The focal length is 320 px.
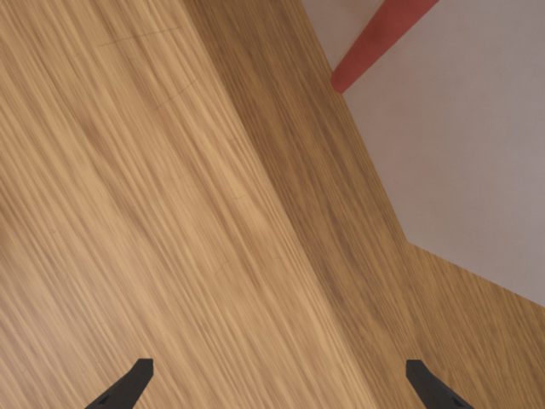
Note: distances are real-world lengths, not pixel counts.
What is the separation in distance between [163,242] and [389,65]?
67.9 centimetres

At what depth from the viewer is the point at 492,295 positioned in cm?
112.4

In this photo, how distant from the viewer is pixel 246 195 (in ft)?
0.546

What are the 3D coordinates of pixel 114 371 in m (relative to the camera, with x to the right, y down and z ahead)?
(-0.086, 0.091, 0.174)

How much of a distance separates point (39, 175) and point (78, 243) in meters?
0.039

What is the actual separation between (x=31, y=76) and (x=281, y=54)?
37.98 inches

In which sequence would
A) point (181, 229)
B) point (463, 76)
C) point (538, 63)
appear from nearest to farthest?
point (181, 229)
point (538, 63)
point (463, 76)

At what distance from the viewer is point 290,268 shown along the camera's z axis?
0.562ft

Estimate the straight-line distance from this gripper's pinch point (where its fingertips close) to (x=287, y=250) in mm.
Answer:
57

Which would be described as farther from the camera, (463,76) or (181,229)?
(463,76)

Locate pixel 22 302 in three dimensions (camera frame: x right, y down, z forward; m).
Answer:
(-0.131, 0.051, 0.168)

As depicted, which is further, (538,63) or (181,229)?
(538,63)

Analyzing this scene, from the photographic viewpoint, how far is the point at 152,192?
0.541ft

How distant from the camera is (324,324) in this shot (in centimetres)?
17.5

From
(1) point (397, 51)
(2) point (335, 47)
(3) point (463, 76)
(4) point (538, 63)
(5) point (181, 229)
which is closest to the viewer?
(5) point (181, 229)

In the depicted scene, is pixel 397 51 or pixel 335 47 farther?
pixel 335 47

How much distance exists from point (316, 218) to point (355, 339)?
1.484ft

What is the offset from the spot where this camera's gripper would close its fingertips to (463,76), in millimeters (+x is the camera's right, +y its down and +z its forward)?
(292, -265, 362)

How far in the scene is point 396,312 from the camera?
111.8 cm

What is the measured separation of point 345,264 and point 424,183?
0.422 meters

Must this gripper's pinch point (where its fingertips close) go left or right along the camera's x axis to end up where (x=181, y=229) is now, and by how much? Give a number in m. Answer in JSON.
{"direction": "left", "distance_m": 0.050}

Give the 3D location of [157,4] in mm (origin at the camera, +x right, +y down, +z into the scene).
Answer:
(-56, -97, 156)

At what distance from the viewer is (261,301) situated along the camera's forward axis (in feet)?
0.566

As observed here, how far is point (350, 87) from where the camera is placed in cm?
94.6

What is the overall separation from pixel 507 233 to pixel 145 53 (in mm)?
644

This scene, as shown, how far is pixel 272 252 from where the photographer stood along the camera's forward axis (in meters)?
0.170
